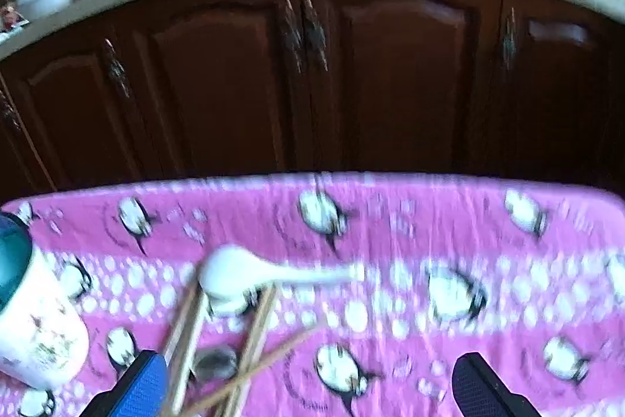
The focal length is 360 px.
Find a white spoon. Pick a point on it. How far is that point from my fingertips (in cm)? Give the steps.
Where the fingertips would meet: pixel (306, 356), depth ≈ 12.9 cm
White spoon: pixel (230, 272), depth ≈ 31.0 cm
Ahead = object depth - fingertip depth = 31.0 - 12.9 = 18.1 cm
Right of the fingertips ≈ -6.5 cm
Down from the fingertips ≈ -2.3 cm
Distance = √(ahead² + right² + down²) = √(18.1² + (-6.5)² + (-2.3)²) = 19.4 cm
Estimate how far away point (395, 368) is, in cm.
25.7
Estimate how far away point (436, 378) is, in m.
0.247
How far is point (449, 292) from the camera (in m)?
0.285
